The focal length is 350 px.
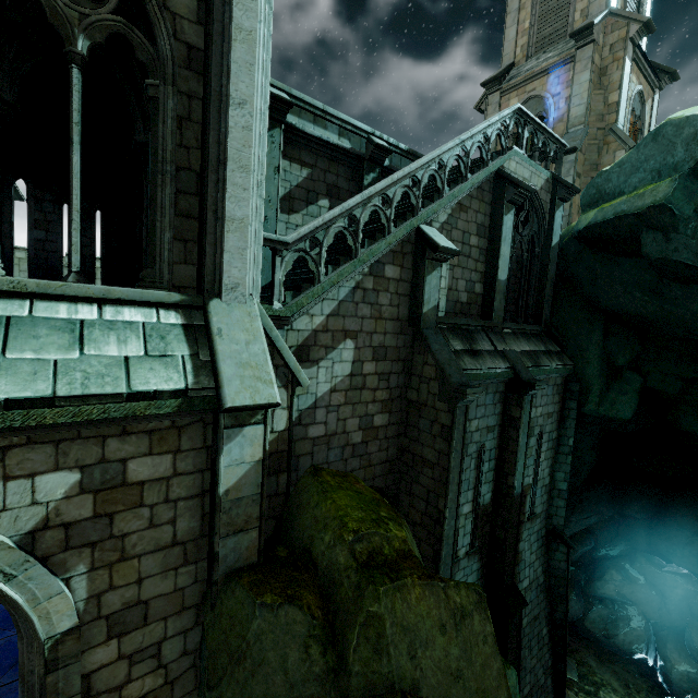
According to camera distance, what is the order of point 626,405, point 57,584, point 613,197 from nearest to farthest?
1. point 57,584
2. point 613,197
3. point 626,405

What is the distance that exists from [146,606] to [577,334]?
1355 centimetres

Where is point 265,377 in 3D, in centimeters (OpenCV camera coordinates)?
(-116, 40, 484)

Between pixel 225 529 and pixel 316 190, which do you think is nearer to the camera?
pixel 225 529

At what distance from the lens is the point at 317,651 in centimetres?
410

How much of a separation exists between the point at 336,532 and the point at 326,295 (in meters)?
4.47

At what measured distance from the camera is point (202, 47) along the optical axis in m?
4.96

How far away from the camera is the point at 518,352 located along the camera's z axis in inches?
416

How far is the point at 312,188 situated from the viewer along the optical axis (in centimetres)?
970

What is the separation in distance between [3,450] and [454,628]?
5527 millimetres

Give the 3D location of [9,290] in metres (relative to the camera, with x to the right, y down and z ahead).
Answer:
(-3.78, -0.65, 3.88)

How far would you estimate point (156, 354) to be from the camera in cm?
443

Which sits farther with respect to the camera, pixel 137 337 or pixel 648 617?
pixel 648 617

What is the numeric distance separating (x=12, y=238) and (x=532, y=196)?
681 inches

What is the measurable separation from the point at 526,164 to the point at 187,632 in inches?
553

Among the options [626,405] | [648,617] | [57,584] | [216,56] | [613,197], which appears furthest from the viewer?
[648,617]

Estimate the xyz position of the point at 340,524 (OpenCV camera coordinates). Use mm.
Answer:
(-114, 2431, 4848)

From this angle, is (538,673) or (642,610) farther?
(642,610)

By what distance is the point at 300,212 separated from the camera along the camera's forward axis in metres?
9.55

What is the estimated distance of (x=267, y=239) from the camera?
6.31 metres

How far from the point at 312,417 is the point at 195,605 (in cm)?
363

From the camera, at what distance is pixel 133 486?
4.36 m

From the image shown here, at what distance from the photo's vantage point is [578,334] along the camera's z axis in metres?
12.1
